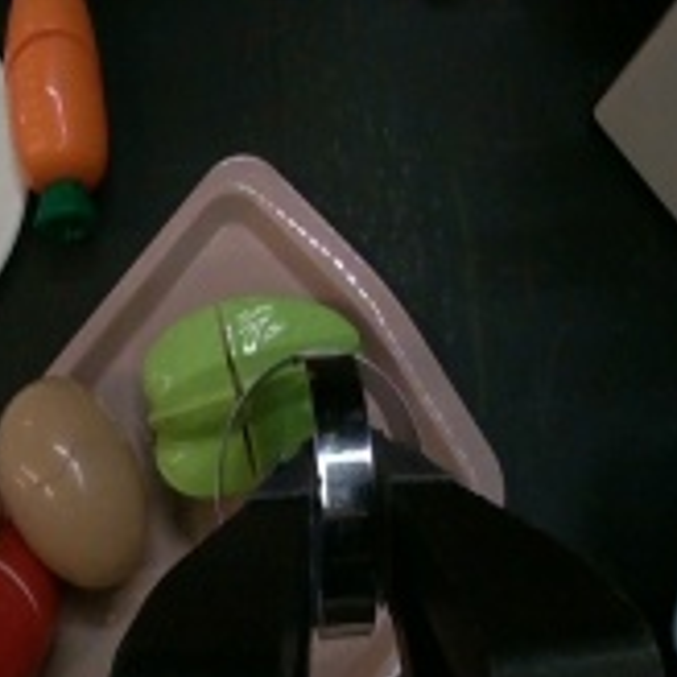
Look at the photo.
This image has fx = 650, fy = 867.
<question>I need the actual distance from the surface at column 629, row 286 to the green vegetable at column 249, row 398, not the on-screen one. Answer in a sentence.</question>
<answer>From the surface at column 629, row 286 to the green vegetable at column 249, row 398 it is 5.8 inches.</answer>
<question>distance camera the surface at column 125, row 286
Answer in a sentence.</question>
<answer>Looking through the camera, the surface at column 125, row 286 is about 9.0 inches away.</answer>
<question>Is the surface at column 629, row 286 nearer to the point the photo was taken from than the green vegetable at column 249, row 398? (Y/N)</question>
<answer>N</answer>
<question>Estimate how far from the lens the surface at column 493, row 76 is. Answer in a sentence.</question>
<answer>The distance between the lens and the surface at column 493, row 76 is 10.1 inches.</answer>
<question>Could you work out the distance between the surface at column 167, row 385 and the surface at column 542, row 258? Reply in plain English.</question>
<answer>Straight-line distance, the surface at column 167, row 385 to the surface at column 542, row 258: 5.6 inches.</answer>
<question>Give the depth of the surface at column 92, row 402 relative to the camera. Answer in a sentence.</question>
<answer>The surface at column 92, row 402 lies at roughly 8.3 inches from the camera.</answer>
